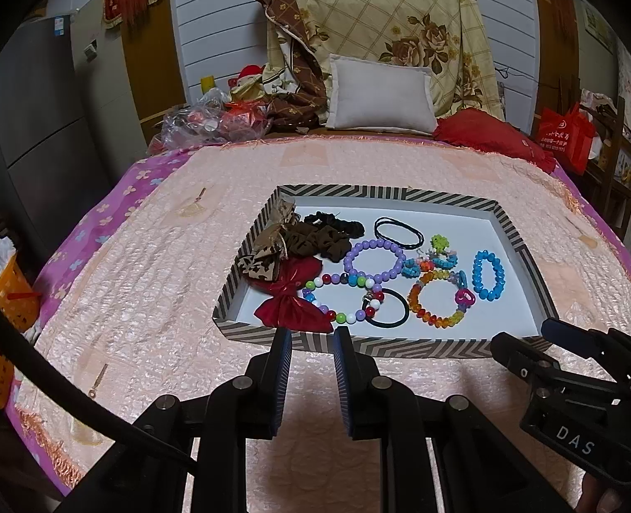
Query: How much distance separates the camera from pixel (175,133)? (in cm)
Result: roughly 68.7cm
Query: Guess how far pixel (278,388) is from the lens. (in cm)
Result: roughly 7.7cm
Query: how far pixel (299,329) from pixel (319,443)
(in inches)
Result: roughly 3.7in
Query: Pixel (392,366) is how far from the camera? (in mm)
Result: roughly 190mm
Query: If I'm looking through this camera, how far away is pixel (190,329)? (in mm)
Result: roughly 230mm
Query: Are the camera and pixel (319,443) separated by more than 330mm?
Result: no
